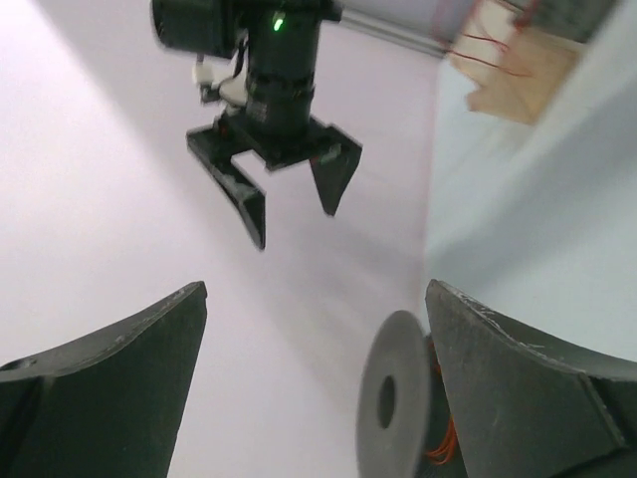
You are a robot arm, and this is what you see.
Prompt: the spool at pixel (403, 408) less than 0.1 m from the end effector fingertips
Response: no

